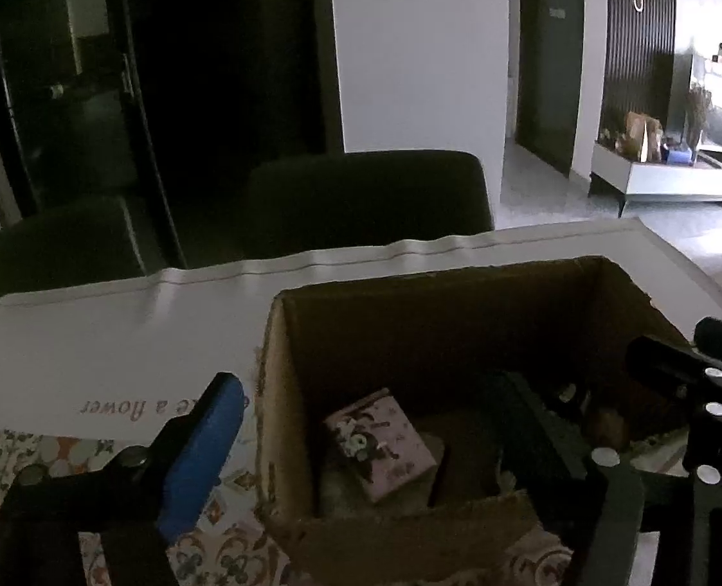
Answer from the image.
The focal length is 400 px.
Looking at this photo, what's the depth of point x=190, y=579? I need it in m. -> ~0.218 m
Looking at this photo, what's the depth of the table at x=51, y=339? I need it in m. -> ~0.436 m
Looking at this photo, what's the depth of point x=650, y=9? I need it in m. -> ~1.521 m
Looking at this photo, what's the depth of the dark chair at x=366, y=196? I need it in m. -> ~0.566 m
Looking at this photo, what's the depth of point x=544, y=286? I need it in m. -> ~0.252 m
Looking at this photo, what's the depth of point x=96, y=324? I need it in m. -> ~0.459 m
